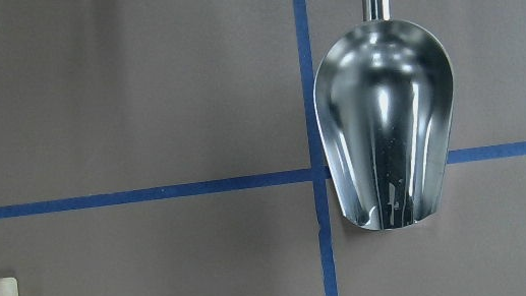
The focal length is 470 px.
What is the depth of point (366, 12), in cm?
32.6
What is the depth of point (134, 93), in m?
0.39
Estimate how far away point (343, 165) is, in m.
0.34
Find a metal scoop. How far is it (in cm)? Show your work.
Pixel: (388, 119)
Edges: (313, 99), (452, 99)
Size in the image = 452 - 313 = 139 px
Real size ~ 9.5 cm
Depth = focal length * real size / size in the image = 470 * 9.5 / 139 = 32.1 cm
